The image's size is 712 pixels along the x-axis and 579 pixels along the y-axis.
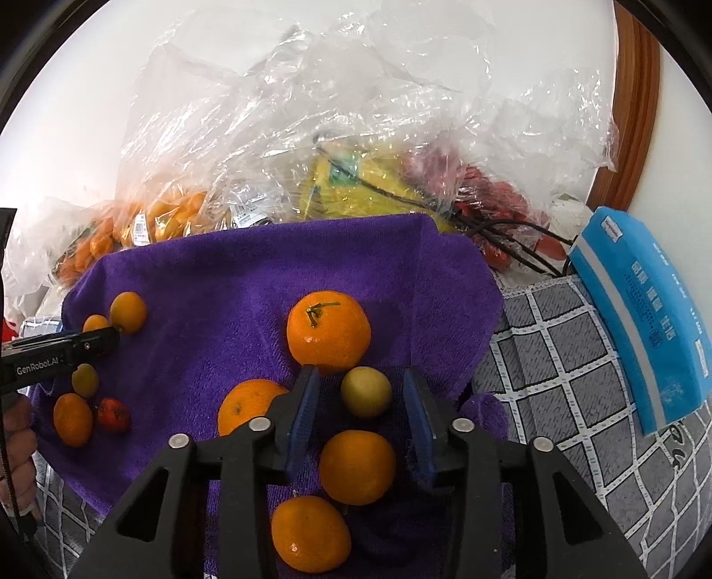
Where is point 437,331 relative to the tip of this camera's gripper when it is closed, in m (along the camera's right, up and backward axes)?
(0.036, 0.023, 0.000)

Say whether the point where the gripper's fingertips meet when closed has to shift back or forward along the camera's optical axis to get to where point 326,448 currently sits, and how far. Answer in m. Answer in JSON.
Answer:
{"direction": "back", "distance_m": 0.028}

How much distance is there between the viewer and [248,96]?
19.1 cm

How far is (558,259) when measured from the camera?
19.5 centimetres

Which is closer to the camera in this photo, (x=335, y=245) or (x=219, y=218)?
(x=335, y=245)

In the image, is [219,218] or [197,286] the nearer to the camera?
[197,286]

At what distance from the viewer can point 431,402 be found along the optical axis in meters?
0.087

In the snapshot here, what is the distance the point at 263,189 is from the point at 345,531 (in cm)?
23.8

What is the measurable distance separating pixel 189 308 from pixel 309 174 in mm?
143

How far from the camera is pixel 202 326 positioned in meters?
0.169

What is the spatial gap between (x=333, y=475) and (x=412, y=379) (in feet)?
0.162

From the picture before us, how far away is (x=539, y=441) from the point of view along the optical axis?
0.204ft

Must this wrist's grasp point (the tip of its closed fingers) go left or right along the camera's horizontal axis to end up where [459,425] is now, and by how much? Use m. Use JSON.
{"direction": "right", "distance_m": 0.028}

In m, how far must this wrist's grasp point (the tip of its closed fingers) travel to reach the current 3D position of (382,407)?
0.017

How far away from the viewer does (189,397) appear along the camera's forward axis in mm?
135

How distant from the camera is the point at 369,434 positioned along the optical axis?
101mm

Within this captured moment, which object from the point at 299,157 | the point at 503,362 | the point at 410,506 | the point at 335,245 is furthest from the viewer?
the point at 299,157

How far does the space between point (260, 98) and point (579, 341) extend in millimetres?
323

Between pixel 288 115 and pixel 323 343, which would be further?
pixel 288 115

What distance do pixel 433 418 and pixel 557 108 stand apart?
323 millimetres

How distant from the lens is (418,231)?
0.169 metres

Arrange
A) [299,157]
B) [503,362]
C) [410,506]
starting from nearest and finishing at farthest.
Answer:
[410,506], [503,362], [299,157]

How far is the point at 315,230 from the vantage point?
0.592 feet

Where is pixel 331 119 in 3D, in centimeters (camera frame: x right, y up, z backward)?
(-2.4, 14.5, -18.1)

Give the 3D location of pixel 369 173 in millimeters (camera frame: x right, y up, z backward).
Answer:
(6, 101, -197)

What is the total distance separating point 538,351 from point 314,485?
0.481 ft

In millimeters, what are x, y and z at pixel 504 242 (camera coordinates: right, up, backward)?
(110, 47, -187)
